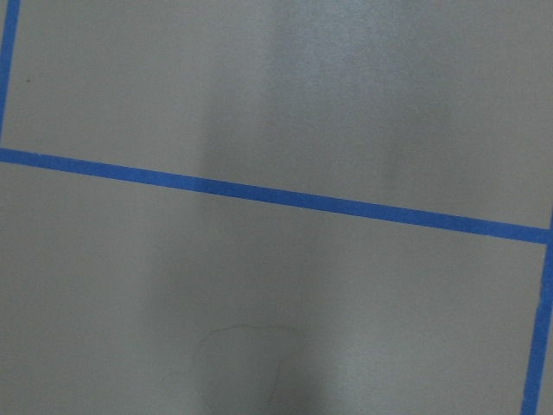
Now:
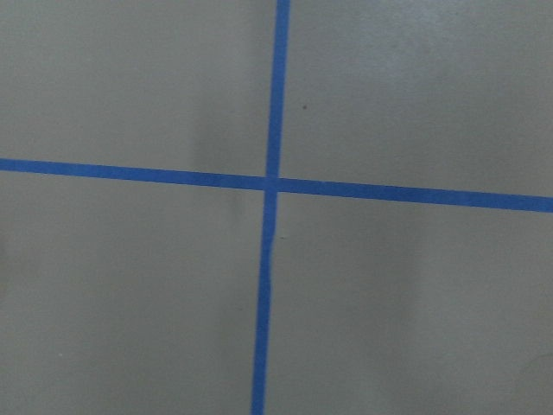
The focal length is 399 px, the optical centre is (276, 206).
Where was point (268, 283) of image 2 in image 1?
out of view
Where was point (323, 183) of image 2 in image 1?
[39, 156]
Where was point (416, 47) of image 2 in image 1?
[131, 34]
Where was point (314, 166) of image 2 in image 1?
[33, 138]
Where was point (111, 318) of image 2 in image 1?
out of view
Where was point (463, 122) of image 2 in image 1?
[167, 109]
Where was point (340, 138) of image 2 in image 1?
[57, 114]
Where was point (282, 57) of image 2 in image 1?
[11, 31]
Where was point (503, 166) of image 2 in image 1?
[197, 153]
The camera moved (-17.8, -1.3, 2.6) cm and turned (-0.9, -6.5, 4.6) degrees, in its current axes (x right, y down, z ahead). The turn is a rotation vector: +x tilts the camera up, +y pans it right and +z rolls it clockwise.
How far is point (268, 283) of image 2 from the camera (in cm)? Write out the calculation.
In image 1: out of view, so can't triangulate
Depth by eye: about 29.7 cm
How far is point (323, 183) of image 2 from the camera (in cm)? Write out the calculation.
In image 1: (39, 156)
Lens distortion: small
Without the rotation = (39, 156) rotated by (0.9, 6.5, -4.6) degrees = (93, 169)
Parallax in x = 93 - 323 = -230 px
Pixels from centre = 93 - 276 = -183 px
Depth = (focal length * move right - pixels from centre * move ahead) / parallax = (399 * (-17.8) - (-183) * 2.6) / (-230) = (-7102.2 - (-475.8)) / (-230) = -6626.4 / (-230) = 28.8 cm
